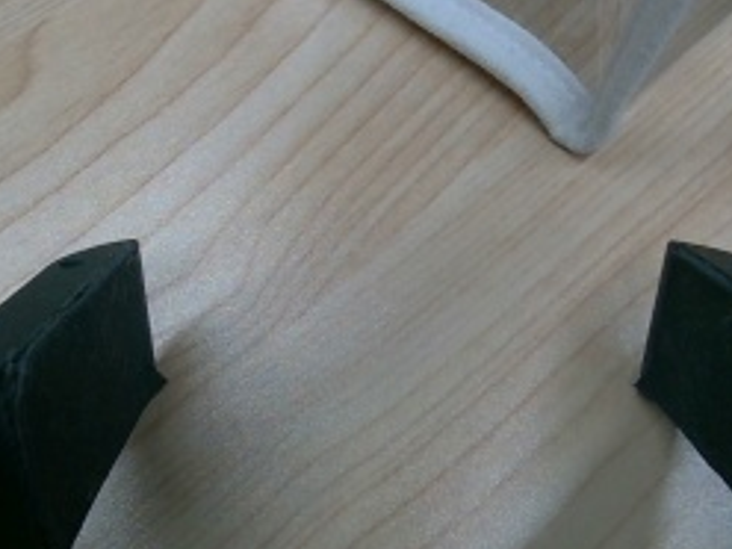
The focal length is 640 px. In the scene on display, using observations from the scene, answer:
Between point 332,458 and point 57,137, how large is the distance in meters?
0.078

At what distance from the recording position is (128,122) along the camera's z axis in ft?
0.397

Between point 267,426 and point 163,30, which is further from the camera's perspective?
point 163,30

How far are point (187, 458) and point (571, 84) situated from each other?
97 millimetres

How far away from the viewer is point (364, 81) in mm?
127

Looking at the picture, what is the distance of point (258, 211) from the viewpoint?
0.114 m

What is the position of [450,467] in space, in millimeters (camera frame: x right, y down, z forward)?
(13, 29, 95)

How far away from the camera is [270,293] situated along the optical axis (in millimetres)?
107

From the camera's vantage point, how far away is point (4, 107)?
12.2 cm

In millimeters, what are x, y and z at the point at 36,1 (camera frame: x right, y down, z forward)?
(-68, -57, 133)

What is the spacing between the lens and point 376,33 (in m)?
0.132

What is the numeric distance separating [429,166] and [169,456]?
6.7 cm

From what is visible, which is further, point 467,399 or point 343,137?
point 343,137

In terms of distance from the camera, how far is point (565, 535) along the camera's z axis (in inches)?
3.60

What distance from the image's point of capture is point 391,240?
0.112 meters

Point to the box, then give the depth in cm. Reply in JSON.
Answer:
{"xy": [559, 107], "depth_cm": 12.3}

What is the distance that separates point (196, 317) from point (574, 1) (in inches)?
4.03
